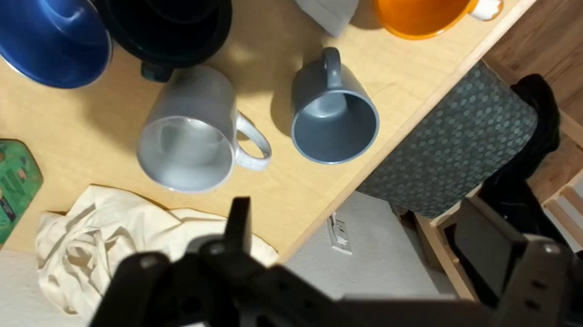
Q1. Find the distance between point (x=23, y=299) and the camera. (Unit: millimeters)
A1. It's roughly 557mm from the lens.

Q2. Find the distance between point (x=77, y=76) and the camera. (Unit: millimeters)
A2. It's roughly 360mm from the lens.

Q3. Find the distance between point (x=146, y=192) and the camera. (Unit: millimeters)
A3. It's roughly 533mm from the lens.

Q4. Find the distance between point (x=76, y=195) and the camera. (Unit: millimeters)
A4. It's roughly 525mm from the lens.

Q5. Find the distance between point (x=403, y=104) and the camera. (Unit: millimeters)
A5. It's roughly 478mm from the lens.

Q6. Find the distance between point (x=562, y=28) and the camera. (Unit: millimeters)
A6. It's roughly 1384mm from the lens.

